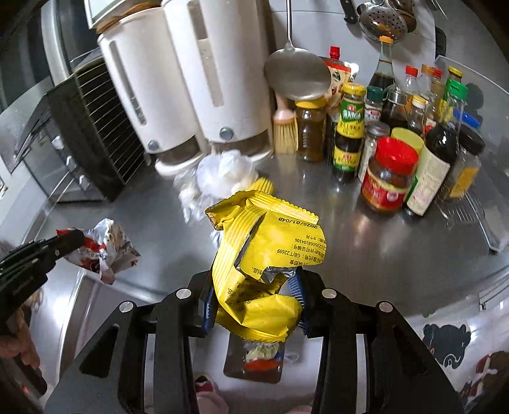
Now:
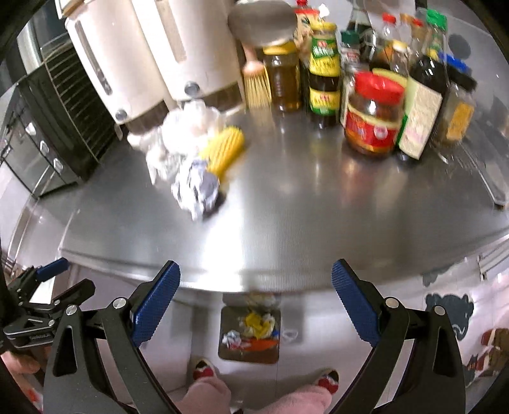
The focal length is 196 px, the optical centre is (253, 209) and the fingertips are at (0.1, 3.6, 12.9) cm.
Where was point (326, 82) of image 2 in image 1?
[350, 143]
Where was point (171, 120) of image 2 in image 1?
[206, 165]
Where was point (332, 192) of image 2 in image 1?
[343, 242]
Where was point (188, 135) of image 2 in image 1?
[223, 182]
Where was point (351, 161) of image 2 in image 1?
[363, 215]
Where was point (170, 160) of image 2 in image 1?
[203, 202]
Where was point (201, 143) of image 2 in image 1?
[234, 189]
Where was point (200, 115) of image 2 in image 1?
[236, 167]
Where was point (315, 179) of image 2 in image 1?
[329, 229]
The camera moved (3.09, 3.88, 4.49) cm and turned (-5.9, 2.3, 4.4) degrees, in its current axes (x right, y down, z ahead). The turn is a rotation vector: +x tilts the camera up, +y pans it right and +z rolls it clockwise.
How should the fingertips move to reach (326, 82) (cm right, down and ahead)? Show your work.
Same point in image 1: (350, 143)
Lens distortion: too large to triangulate
Estimated depth ≈ 23.2 cm
Right of the camera ≈ 10.8 cm
Down from the camera ≈ -18.9 cm
Offset = (right, down, depth) - fingertips = (10.8, -18.9, 23.2) - (0.1, 3.6, 12.9) = (10.7, -22.5, 10.3) cm
Between the fingers? no
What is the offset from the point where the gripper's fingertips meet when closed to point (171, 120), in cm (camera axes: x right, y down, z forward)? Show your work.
Same point in image 1: (206, 165)
Lens distortion: too large to triangulate
Estimated depth ≈ 27.1 cm
Right of the camera ≈ -13.2 cm
Down from the camera ≈ -14.3 cm
Offset = (right, down, depth) - fingertips = (-13.2, -14.3, 27.1) - (0.1, 3.6, 12.9) = (-13.3, -17.9, 14.2) cm
Between the fingers? no
